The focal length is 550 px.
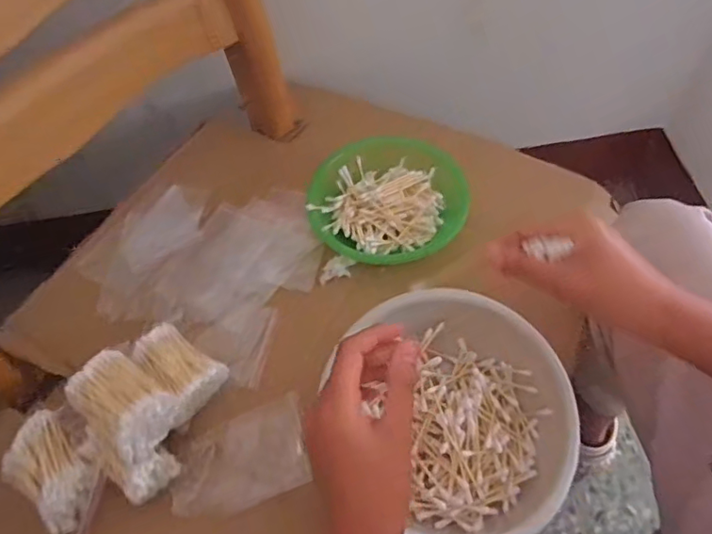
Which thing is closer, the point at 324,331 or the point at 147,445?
the point at 147,445

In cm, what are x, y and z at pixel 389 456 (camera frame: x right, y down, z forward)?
(2.1, 11.5, 34.8)

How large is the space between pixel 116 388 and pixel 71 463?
7.2 cm

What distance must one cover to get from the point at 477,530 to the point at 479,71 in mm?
585

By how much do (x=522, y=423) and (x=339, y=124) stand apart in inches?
16.26

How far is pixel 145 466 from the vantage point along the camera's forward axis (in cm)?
44.6

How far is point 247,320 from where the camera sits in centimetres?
54.1

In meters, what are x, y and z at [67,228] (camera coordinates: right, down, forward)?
(-0.313, -0.044, 0.622)

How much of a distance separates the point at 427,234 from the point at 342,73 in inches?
14.28

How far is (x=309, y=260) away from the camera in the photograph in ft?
1.891

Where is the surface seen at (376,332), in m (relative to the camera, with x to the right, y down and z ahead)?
(0.014, 0.043, 0.375)

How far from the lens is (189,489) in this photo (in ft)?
1.539

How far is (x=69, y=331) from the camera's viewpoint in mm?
542

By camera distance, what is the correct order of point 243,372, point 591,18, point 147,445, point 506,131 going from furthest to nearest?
point 506,131 → point 591,18 → point 243,372 → point 147,445

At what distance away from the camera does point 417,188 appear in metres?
0.572

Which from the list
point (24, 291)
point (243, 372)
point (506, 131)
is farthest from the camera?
point (506, 131)

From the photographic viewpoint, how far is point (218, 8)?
510 millimetres

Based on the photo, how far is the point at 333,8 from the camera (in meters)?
0.768

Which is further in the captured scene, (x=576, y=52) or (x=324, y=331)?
(x=576, y=52)

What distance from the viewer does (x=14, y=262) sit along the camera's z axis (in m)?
0.567

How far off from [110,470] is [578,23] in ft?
2.268

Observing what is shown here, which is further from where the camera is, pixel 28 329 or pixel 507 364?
pixel 28 329

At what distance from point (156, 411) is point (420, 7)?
2.018ft
